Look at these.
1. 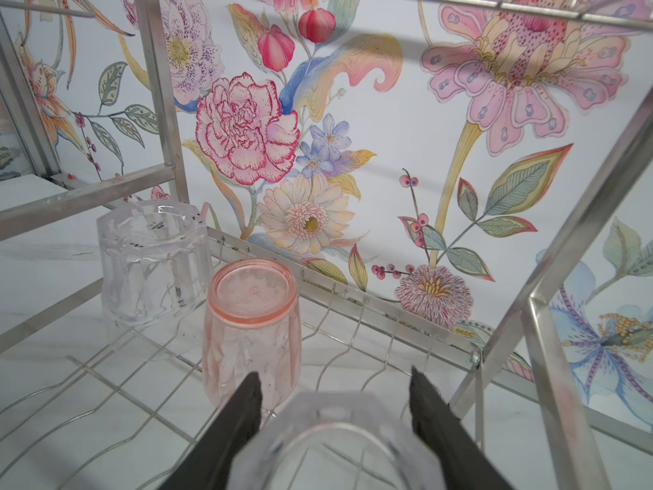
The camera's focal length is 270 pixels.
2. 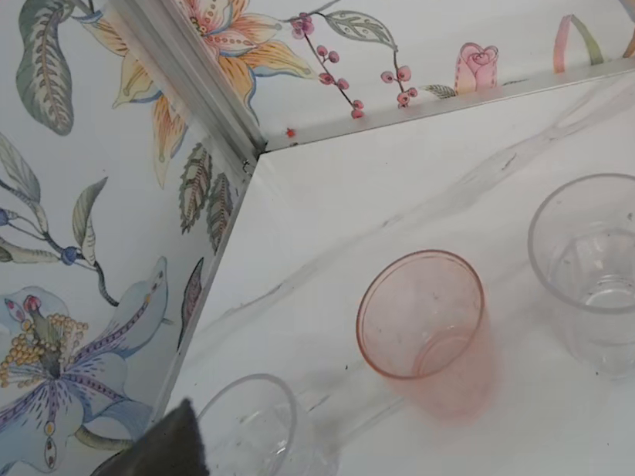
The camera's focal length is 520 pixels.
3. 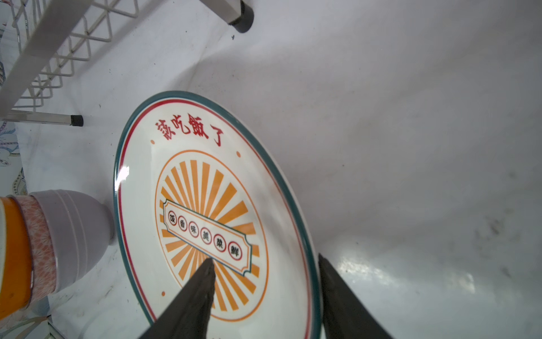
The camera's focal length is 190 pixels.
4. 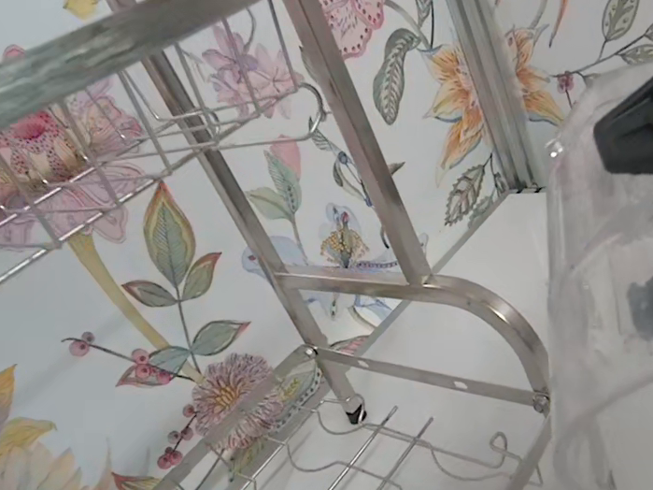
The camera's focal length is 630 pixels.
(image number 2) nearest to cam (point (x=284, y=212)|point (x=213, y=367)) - point (x=213, y=367)
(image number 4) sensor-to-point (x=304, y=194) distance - 683 mm
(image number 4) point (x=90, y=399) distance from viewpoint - 554 mm
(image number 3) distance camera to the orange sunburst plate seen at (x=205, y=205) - 147 mm
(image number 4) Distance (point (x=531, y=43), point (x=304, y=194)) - 332 mm
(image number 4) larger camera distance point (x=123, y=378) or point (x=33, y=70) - point (x=123, y=378)
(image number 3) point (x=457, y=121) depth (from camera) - 84 mm
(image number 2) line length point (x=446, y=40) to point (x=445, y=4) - 37 mm
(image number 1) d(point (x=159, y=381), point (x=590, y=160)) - 423 mm
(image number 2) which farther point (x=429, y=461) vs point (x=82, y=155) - point (x=82, y=155)
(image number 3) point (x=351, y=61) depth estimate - 102 mm
